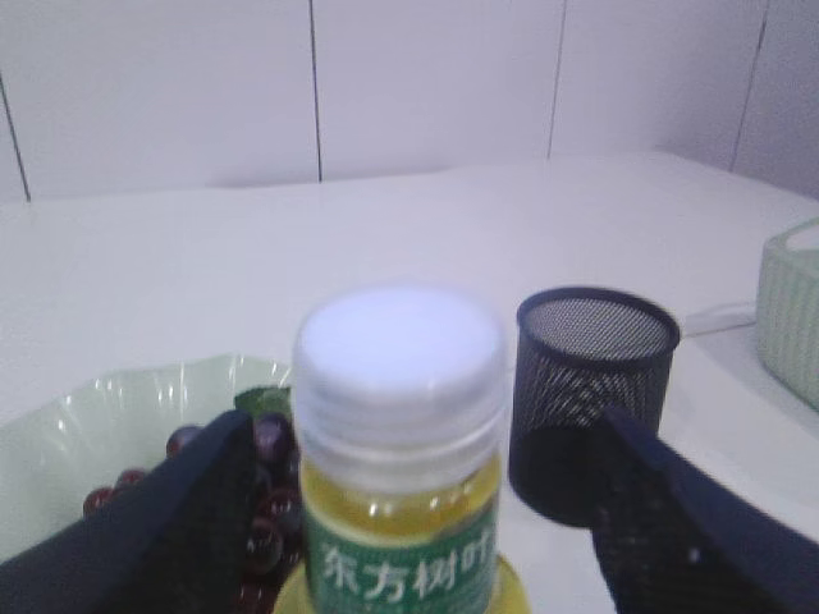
For the pale green wavy-edged plate at (67, 448) to be centred across the width of the image, it must move to the right.
To place the pale green wavy-edged plate at (67, 448) at the bottle at (399, 370), the robot would have to move it horizontally to the right in the image.
Along the camera's depth axis, the pale green wavy-edged plate at (67, 448) relative to the bottle at (399, 370) is farther.
